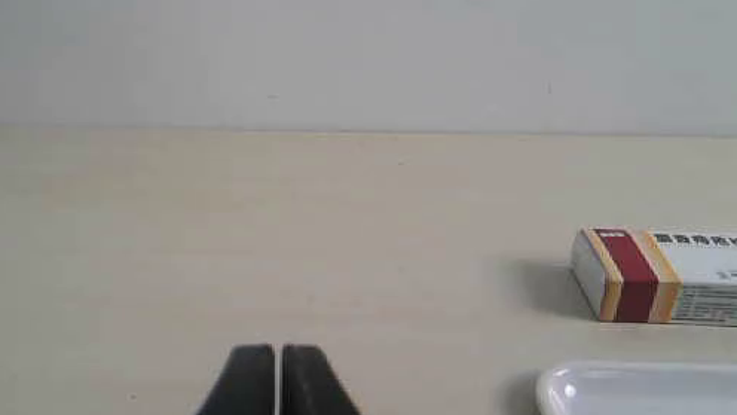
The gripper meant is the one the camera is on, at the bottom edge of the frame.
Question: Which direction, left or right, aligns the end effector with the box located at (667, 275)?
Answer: right

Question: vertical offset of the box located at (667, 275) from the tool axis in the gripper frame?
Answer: 12.0 cm down

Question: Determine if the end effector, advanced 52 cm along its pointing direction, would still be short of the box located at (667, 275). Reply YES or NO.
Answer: NO

